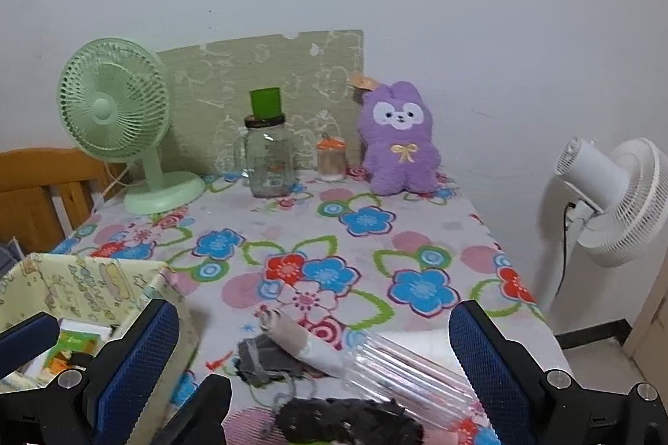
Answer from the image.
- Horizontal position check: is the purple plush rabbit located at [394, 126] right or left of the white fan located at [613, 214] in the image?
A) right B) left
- B
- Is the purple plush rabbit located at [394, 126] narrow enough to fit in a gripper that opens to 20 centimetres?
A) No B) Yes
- B
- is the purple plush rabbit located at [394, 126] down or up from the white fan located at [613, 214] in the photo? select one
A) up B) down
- A
